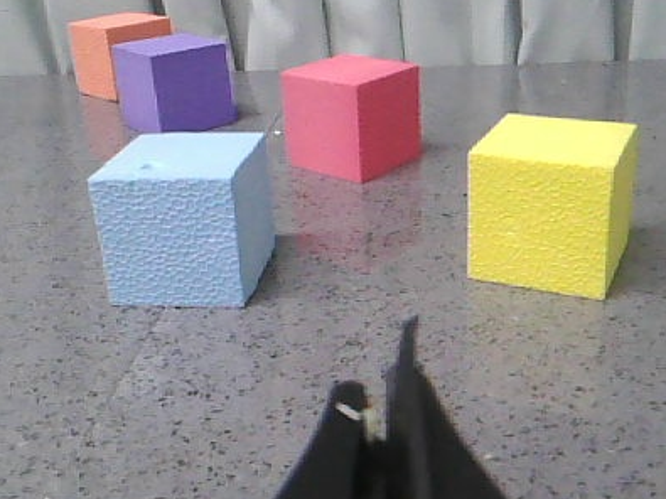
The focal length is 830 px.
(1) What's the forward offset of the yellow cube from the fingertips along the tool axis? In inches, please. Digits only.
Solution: 8.7
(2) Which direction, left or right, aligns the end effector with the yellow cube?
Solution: right
